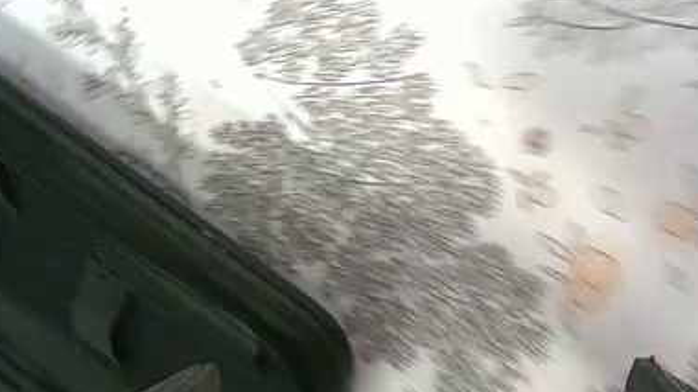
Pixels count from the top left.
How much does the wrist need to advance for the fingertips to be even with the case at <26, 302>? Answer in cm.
Roughly 7.8 cm ahead of the tips.

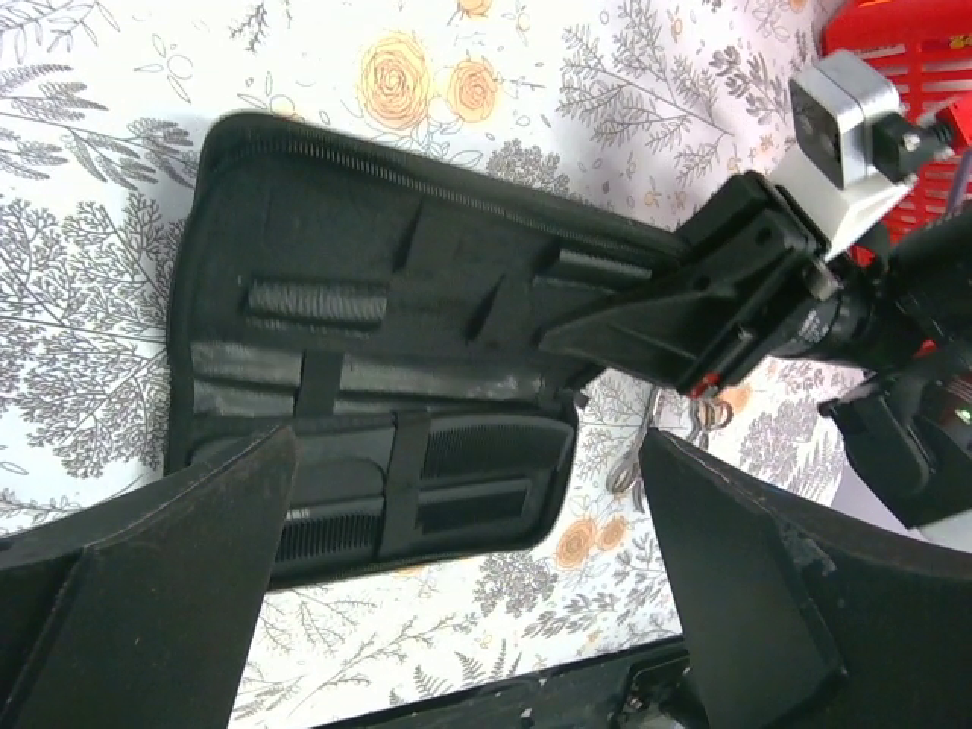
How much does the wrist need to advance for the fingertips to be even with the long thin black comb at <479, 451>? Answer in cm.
Roughly 9.0 cm ahead of the tips.

